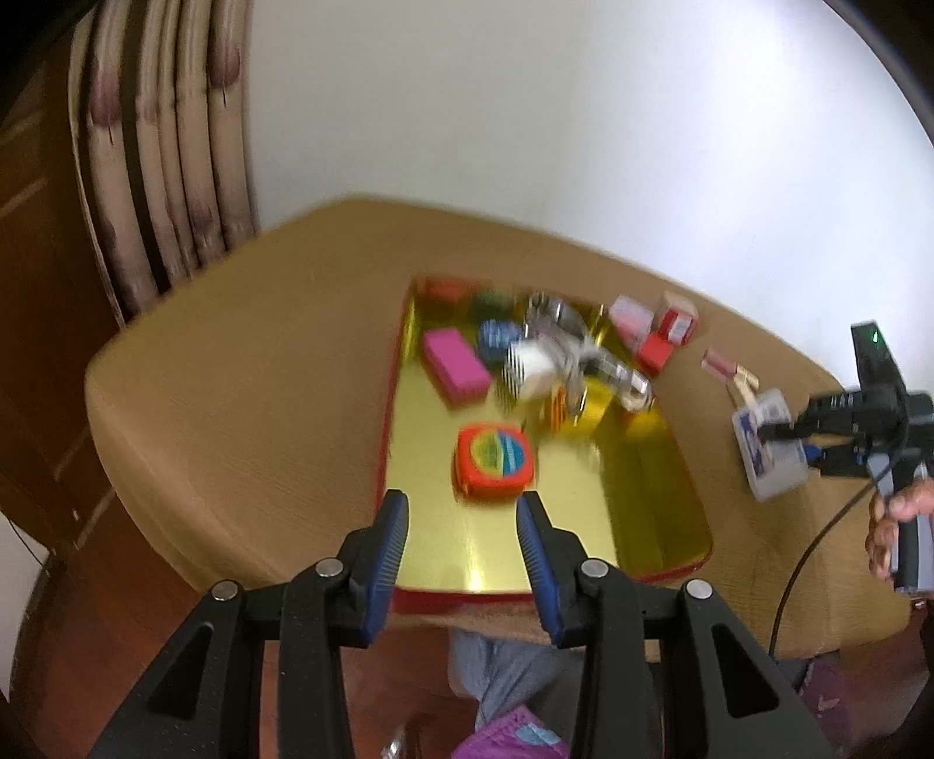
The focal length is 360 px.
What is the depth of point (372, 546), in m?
0.09
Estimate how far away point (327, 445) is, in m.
0.23
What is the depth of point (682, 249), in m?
0.51
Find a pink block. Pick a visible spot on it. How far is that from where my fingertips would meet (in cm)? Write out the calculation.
Where the fingertips would meet: at (460, 494), depth ≈ 13.1 cm
Pink block: at (465, 380), depth ≈ 25.6 cm
Ahead = object depth − fingertip depth = 25.6 − 13.1 = 12.5 cm
Right of the fingertips ≈ 0.4 cm
Down from the fingertips ≈ -4.9 cm
Straight-line distance = √(ahead² + right² + down²) = √(12.5² + 0.4² + (-4.9)²) = 13.4 cm
